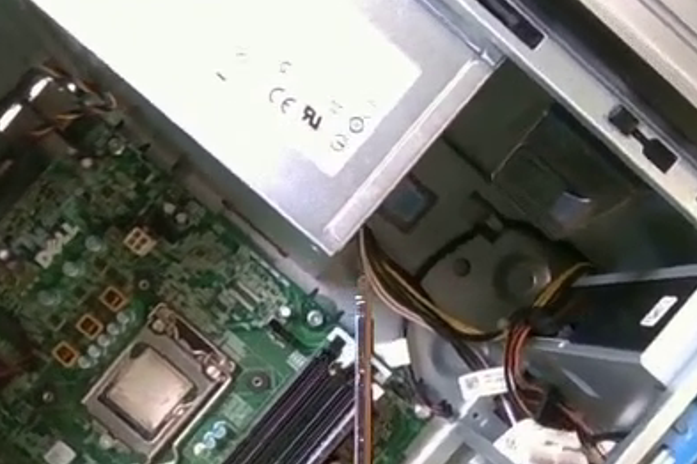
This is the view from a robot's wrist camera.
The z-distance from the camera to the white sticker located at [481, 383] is 0.334 m.
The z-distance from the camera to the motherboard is 0.349 m.
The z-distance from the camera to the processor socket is 0.350 m.
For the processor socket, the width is 0.067 m.
